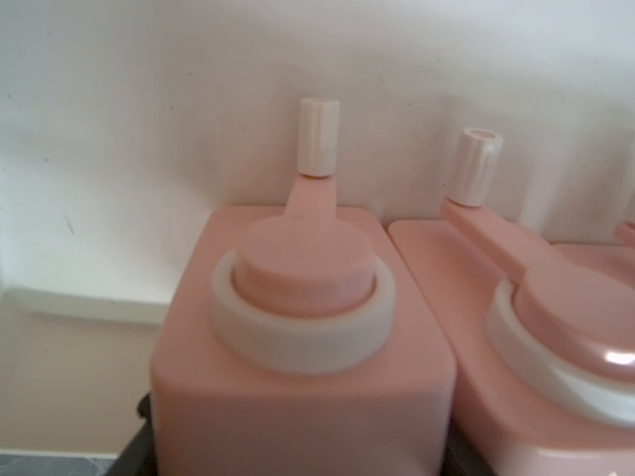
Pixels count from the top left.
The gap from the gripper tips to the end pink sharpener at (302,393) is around 4 cm.
